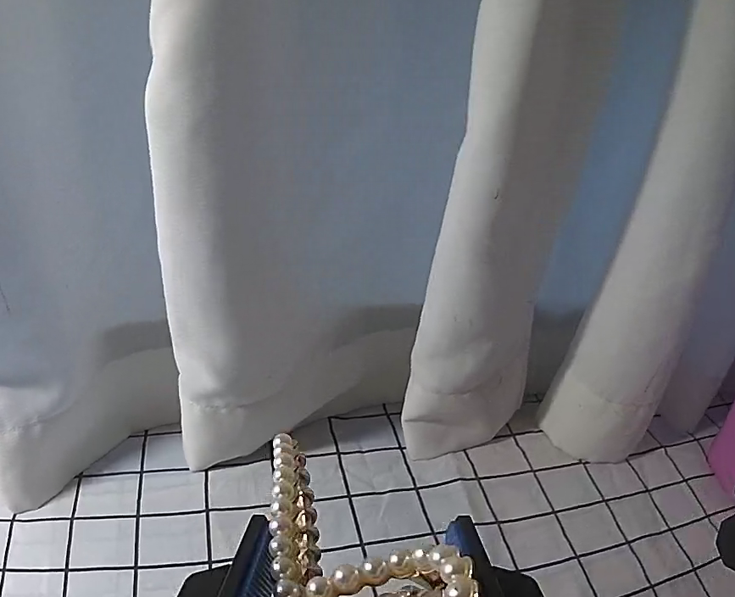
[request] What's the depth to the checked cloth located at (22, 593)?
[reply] 20.9 cm.
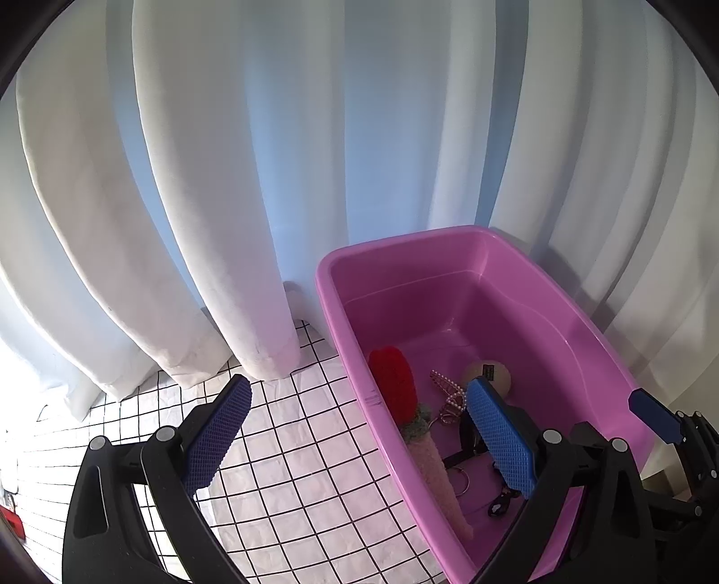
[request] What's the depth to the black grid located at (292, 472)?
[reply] 27.3 cm.
